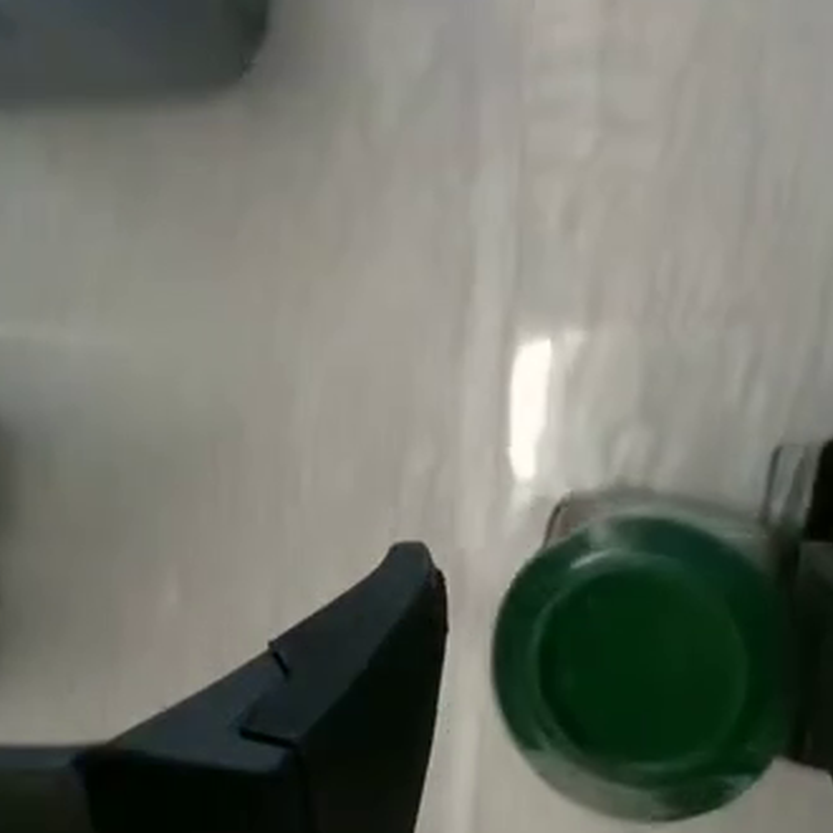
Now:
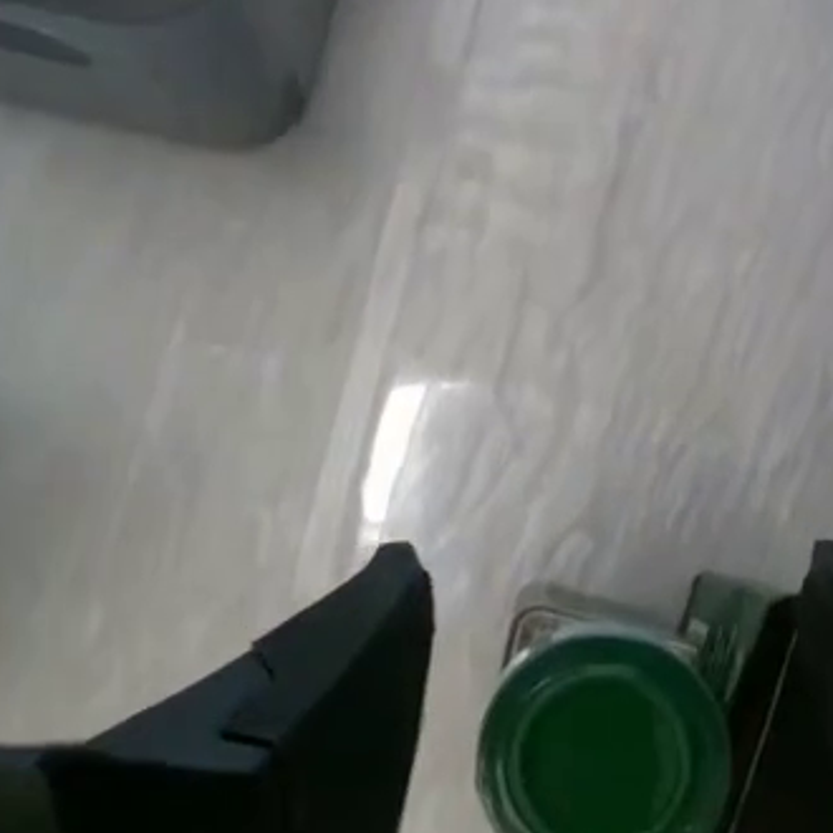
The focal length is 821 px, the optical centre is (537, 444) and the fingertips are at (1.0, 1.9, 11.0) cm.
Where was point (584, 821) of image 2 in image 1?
[622, 740]
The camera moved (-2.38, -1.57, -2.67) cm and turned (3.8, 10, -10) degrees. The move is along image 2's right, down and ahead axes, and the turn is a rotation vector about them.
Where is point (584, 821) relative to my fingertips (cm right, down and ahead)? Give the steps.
In image 1: (622, 740)
Lens distortion: small
Corrected for the turn = (622, 740) rotated by (-3.8, -10, 10) degrees = (420, 802)
Shift in x = 420 - 584 = -164 px
Pixels from centre = 420 - 537 = -117 px
Depth = (focal length * move right - pixels from centre * move ahead) / shift = (821 * (-2.38) - (-117) * (-2.67)) / (-164) = (-1953.98 - 312.39) / (-164) = -2266.37 / (-164) = 13.8 cm
Right of the camera = (x - centre x) * depth / focal length = (584 - 537) * 13.8 / 821 = 0.8 cm
Down from the camera = (y - centre y) * depth / focal length = (821 - 444) * 13.8 / 821 = 6.3 cm
Offset = (right, down, depth) - fingertips = (0.8, 6.3, 13.8) - (1.0, 1.9, 11.0) = (-0.2, 4.4, 2.8) cm
If I closed now, would that point be between the fingertips? no
